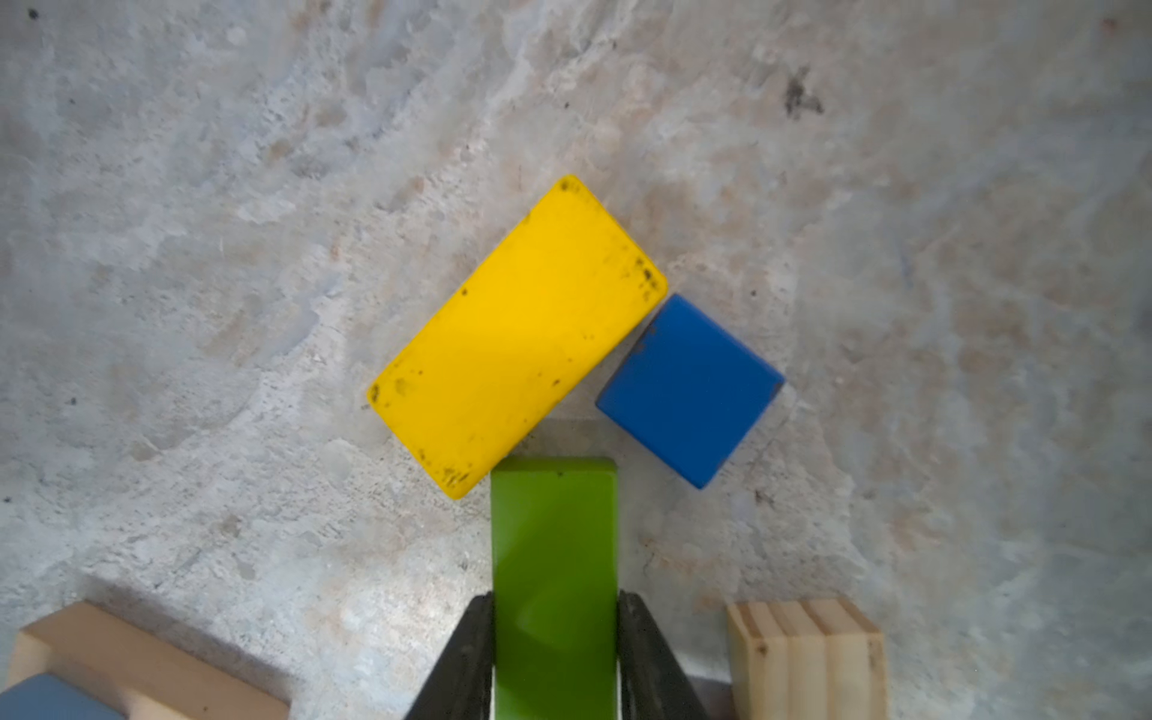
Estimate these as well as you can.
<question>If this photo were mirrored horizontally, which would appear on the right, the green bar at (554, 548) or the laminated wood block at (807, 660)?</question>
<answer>the green bar</answer>
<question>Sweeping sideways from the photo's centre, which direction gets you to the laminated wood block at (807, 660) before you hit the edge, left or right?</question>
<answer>right</answer>
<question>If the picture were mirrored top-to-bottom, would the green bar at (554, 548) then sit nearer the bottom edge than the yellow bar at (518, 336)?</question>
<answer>no</answer>
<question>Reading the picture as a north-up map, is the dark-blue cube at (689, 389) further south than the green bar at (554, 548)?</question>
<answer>no</answer>
